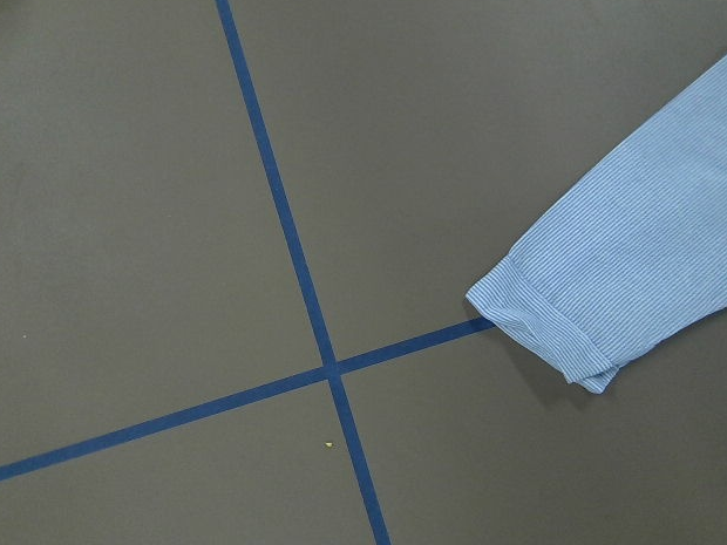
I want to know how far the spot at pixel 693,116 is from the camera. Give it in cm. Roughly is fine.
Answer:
42
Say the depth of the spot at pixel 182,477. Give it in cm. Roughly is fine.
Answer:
40
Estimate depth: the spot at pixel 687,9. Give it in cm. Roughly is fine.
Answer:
43
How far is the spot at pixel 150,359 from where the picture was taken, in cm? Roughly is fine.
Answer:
41
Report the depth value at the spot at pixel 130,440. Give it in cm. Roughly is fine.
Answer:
40
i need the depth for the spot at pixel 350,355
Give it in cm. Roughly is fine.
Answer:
40
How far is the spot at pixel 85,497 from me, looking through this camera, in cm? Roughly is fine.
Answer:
40
